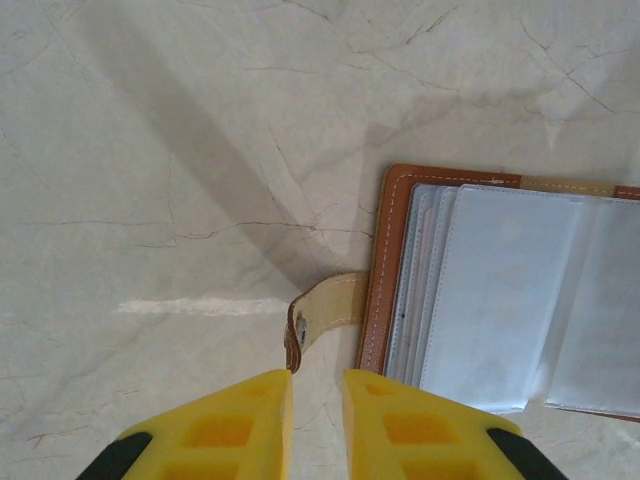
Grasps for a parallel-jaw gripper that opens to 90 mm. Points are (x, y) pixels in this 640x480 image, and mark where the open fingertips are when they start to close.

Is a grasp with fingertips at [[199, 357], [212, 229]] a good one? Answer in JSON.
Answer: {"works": false, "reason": "misses"}

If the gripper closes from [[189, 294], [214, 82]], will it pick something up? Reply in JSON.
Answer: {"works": false, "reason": "misses"}

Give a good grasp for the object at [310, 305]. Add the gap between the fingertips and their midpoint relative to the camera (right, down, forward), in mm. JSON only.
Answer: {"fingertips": [[297, 361], [324, 246]], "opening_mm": 44, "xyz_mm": [-1, 23, 137]}

